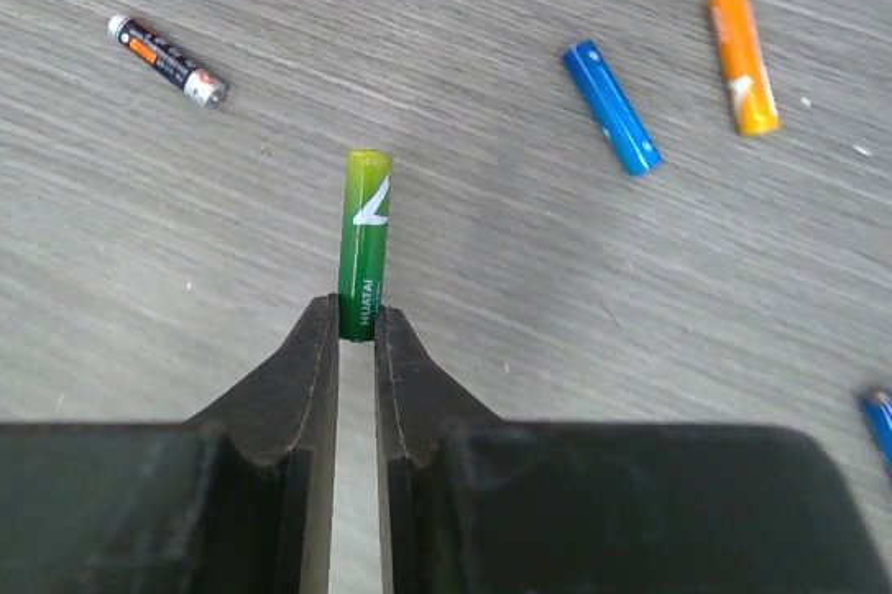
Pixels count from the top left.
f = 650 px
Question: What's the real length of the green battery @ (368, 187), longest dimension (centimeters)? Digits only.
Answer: 4.2

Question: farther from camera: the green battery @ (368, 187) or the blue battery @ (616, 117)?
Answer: blue battery

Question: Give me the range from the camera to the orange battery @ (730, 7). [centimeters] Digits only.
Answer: 18.2

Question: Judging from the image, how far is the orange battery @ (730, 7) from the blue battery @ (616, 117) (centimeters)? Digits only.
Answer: 4.4

